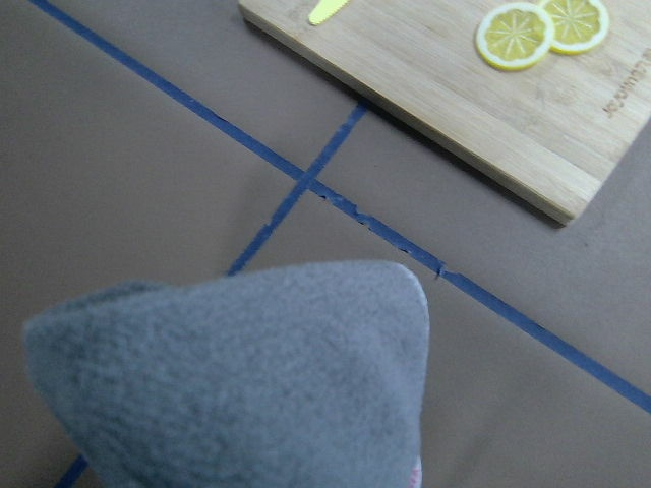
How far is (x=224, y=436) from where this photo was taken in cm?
11.7

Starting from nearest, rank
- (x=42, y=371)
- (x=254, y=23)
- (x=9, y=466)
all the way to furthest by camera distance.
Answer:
(x=42, y=371) < (x=9, y=466) < (x=254, y=23)

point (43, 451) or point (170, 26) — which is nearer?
point (43, 451)

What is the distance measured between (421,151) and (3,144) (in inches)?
14.18

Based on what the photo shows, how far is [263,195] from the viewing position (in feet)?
1.234

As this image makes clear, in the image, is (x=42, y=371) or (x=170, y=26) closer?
(x=42, y=371)

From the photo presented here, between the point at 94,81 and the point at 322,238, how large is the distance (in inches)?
10.03

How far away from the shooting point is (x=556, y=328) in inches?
13.01

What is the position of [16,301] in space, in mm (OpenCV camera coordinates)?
(-245, 47, 370)

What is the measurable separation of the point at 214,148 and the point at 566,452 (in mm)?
342

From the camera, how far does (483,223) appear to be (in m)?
0.354

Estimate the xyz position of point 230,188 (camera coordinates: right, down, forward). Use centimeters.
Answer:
(-7.8, -4.4, 38.0)

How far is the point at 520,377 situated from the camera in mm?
325

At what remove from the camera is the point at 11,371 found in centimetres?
35.5

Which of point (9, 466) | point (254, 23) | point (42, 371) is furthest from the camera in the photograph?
point (254, 23)

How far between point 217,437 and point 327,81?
13.27 inches

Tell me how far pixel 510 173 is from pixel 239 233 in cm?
20.9

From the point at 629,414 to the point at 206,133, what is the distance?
1.232 feet

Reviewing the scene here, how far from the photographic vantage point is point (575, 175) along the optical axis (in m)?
0.341

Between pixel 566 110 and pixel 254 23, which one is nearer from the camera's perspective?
pixel 566 110

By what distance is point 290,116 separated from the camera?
1.287 ft

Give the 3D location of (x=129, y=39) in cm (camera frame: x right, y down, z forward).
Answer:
(-18.0, -18.6, 42.8)

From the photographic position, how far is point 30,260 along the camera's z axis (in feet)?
1.242
